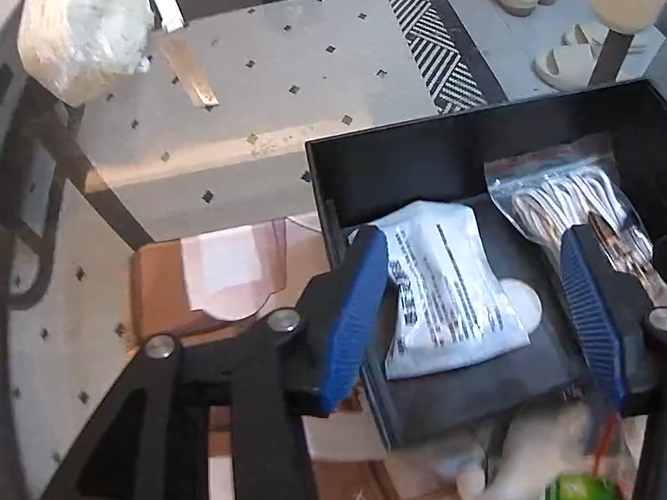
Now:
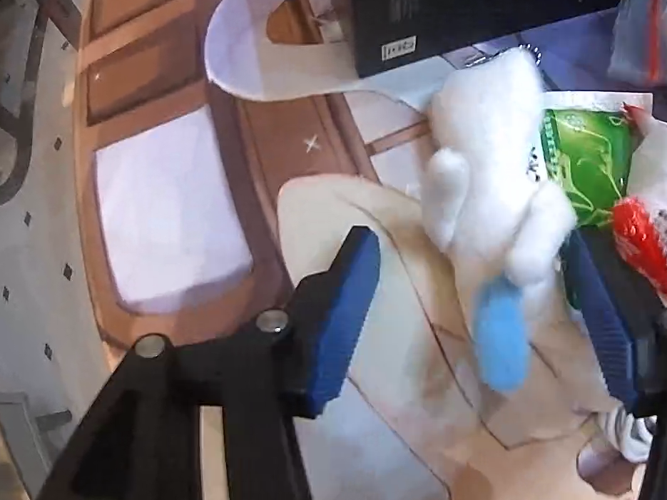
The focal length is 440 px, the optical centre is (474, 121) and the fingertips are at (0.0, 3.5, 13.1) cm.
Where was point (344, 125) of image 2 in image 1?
[384, 484]
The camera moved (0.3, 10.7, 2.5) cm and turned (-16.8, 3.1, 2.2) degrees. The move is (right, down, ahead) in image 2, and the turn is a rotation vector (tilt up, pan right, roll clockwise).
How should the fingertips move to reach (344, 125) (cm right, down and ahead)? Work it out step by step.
Match in image 1: (384, 484)
Lens distortion: too large to triangulate
Depth by eye ≈ 14.4 cm
Right of the camera = (x - centre x) · depth / focal length = (344 - 474) · 14.4 / 440 = -4.3 cm
Down from the camera = (y - centre y) · depth / focal length = (125 - 121) · 14.4 / 440 = 0.1 cm
From the fingertips = (right, down, depth) - fingertips = (-4.3, 0.1, 14.4) - (0.0, 3.5, 13.1) = (-4.3, -3.4, 1.3) cm
Between the fingers? no
